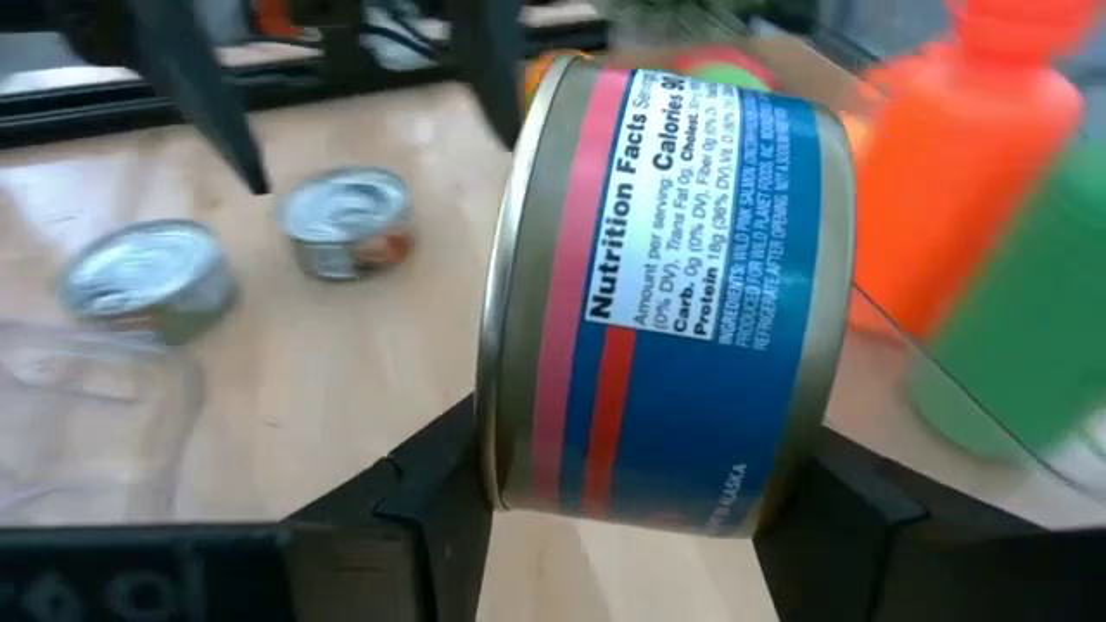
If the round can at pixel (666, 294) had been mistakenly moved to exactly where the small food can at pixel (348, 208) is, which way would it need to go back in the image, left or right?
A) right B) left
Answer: A)
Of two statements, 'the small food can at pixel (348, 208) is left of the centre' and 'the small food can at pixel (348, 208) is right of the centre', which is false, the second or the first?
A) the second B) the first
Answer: A)
